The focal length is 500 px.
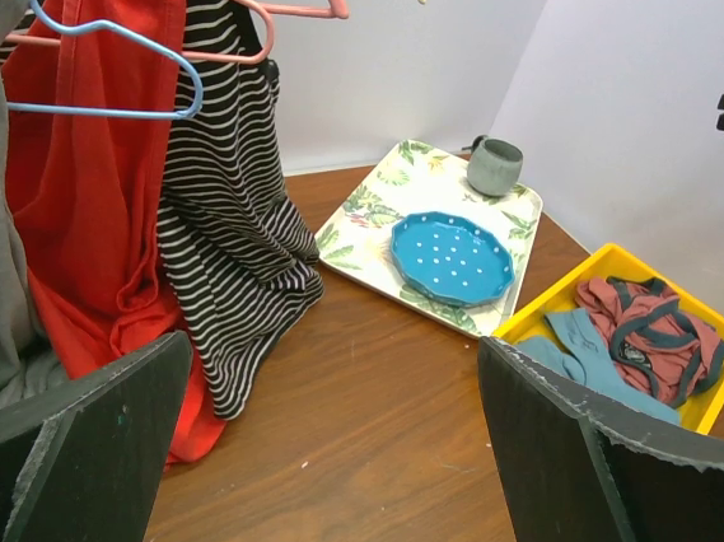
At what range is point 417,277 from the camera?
0.703m

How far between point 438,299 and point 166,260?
400 mm

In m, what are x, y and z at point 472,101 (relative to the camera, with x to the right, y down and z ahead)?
(0.232, -0.355, 1.029)

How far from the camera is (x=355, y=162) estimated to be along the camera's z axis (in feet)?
3.180

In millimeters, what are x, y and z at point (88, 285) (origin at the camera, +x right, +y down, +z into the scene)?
(-226, 12, 407)

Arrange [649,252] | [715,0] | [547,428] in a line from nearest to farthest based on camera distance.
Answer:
[547,428] < [715,0] < [649,252]

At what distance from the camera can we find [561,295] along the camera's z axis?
74.2 cm

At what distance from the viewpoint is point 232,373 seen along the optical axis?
19.65 inches

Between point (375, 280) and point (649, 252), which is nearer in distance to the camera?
point (375, 280)

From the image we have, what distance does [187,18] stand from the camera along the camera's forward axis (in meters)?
0.276

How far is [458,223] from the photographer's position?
0.823m

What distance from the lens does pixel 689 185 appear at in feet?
2.584

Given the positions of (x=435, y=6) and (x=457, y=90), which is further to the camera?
(x=457, y=90)

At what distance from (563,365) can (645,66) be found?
0.532 meters

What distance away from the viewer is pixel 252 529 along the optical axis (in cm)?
45.3

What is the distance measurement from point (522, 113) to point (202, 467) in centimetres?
90.4

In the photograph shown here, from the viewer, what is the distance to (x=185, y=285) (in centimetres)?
41.7

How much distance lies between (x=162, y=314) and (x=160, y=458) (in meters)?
0.328

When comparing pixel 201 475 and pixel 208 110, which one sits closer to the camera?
pixel 208 110

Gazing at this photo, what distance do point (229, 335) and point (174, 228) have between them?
136mm

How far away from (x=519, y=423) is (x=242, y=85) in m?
0.300

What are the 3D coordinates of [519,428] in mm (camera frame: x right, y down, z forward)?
(35, 35, 111)

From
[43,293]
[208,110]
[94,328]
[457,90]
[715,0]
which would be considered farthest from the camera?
[457,90]
